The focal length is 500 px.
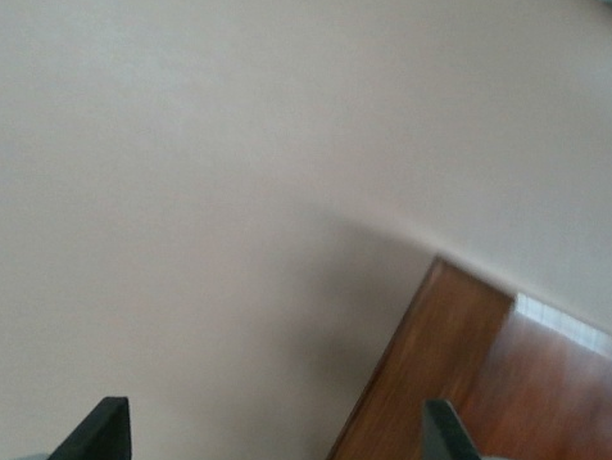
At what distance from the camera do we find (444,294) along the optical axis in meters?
0.531

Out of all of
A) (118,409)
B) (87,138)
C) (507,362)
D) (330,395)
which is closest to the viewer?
(118,409)

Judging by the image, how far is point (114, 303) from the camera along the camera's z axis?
58.9 cm

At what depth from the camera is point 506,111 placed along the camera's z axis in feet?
1.920

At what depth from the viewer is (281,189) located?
0.584 meters

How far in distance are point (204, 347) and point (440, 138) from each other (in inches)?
14.82

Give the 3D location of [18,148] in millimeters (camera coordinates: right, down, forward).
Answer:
(-328, -93, 565)

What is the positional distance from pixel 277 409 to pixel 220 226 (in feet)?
0.775

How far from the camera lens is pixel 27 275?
1.904ft

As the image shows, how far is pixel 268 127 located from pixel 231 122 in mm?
43

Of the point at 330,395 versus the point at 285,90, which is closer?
the point at 285,90

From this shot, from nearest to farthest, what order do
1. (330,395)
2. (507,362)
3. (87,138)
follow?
1. (507,362)
2. (87,138)
3. (330,395)

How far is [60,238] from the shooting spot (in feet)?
1.896

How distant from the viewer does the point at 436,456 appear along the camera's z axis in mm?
132

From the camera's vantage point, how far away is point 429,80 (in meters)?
0.578

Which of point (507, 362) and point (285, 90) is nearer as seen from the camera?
point (507, 362)

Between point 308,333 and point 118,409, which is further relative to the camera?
point 308,333

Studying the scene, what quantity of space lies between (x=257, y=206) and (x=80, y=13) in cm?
29.0

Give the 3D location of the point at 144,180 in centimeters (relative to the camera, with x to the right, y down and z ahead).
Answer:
(-18.7, -5.7, 57.6)

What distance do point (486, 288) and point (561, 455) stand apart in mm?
148

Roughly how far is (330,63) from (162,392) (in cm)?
44.0

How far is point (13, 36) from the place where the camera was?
1.814 feet

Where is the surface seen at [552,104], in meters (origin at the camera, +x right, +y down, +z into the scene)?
(0.292, -0.148, 0.587)
